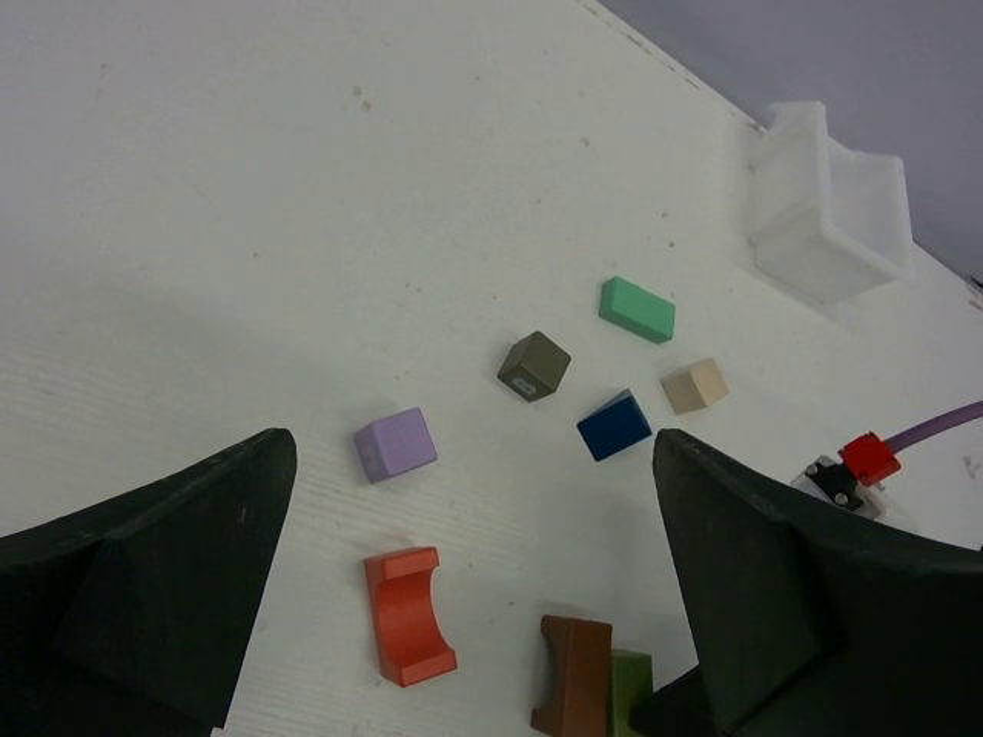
Q1. Which way to the brown block at 698,384 from the tool tip, left or right?
A1. Right.

Q2. Can you tell which is nearer the fingertips, the blue block at 619,426 or the purple cube at 393,444?
A2. The purple cube.

Q3. I need to know whether the red-orange block at 415,653 is less than 10 centimetres from the hand's fingertips.
A3. No.

Q4. What advance is still needed to bring the fingertips level with the brown block at 698,384? Measure in cm.
A4. 19.3 centimetres.

